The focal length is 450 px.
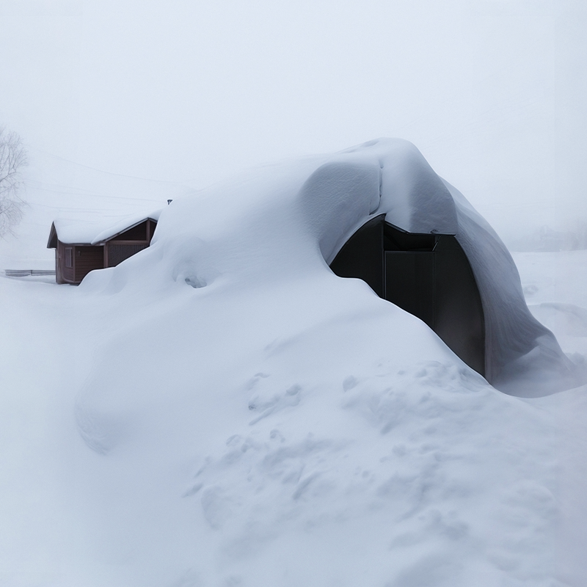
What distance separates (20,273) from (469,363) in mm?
31014

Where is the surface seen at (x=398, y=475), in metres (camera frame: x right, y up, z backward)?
(0.61, -1.06, -2.65)

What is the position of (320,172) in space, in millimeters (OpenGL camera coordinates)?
(358, 1626, -6082)

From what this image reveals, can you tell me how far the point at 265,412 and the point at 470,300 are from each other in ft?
16.5

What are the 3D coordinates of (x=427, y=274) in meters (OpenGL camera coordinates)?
(2.12, 0.31, -7.20)

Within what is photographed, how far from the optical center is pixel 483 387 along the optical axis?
3.53 m

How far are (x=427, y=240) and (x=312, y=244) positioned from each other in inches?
90.9

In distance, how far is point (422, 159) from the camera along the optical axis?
22.0 feet

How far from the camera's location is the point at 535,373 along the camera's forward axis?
7.86m

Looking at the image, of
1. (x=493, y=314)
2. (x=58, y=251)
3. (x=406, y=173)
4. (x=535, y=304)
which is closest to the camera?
(x=406, y=173)

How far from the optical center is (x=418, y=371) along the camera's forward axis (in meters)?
3.38

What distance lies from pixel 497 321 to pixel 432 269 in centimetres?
154

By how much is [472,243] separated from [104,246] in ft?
50.9

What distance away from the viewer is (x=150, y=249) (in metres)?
7.27

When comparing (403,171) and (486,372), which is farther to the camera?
(486,372)

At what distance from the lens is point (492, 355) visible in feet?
25.1

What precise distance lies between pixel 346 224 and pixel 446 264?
2.27 metres

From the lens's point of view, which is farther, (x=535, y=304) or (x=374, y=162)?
(x=535, y=304)

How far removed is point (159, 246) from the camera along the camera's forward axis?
707cm

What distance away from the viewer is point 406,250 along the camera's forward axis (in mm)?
7078

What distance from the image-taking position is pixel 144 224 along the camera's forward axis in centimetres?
1908

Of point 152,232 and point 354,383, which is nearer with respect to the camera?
point 354,383

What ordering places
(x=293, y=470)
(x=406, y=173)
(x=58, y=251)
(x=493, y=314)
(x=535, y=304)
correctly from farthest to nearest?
(x=58, y=251), (x=535, y=304), (x=493, y=314), (x=406, y=173), (x=293, y=470)
